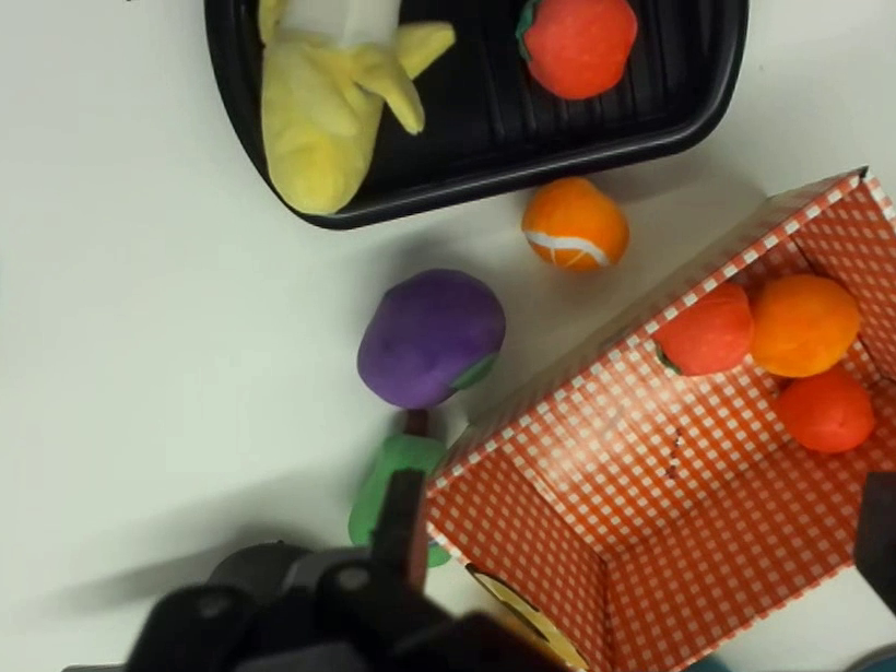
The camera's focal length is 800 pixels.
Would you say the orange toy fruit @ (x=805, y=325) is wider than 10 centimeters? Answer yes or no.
No

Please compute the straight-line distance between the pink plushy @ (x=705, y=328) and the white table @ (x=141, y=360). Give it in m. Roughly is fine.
Approximately 0.33 meters

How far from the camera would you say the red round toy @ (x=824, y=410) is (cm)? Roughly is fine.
Approximately 44 centimeters

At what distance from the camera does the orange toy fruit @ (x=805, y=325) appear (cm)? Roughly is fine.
Approximately 42 centimeters

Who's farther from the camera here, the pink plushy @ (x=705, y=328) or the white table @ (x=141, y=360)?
The white table

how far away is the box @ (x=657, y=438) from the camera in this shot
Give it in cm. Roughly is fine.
Approximately 49 centimeters

